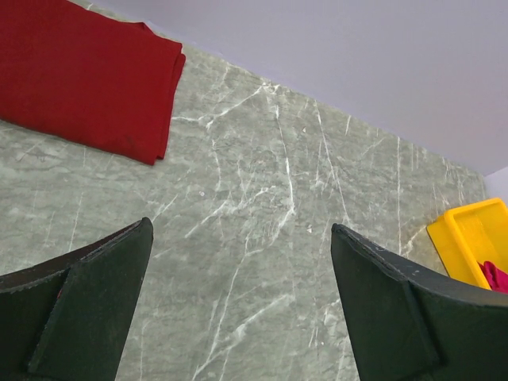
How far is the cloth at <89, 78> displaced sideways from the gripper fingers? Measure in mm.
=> left: 203 mm
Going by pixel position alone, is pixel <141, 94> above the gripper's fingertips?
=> yes
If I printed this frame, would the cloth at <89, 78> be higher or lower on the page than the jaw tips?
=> higher
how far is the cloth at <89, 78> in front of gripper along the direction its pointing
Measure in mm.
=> 271 mm
